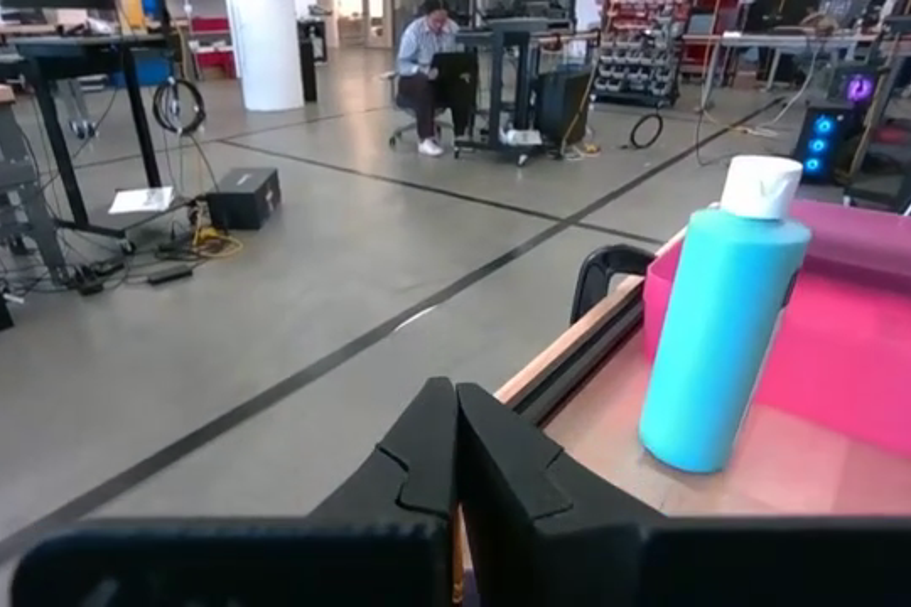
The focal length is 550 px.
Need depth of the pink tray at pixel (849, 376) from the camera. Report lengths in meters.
From the lens, the pink tray at pixel (849, 376) is about 0.303 meters away.
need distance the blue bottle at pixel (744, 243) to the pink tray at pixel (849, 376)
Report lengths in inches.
The estimated distance from the pink tray at pixel (849, 376) to the blue bottle at pixel (744, 243) is 5.5 inches.
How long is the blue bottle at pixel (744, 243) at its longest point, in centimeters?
Taking its longest dimension, the blue bottle at pixel (744, 243) measures about 16.3 centimeters.
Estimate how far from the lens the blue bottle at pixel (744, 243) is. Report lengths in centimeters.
The distance between the lens and the blue bottle at pixel (744, 243) is 23.5 centimeters.
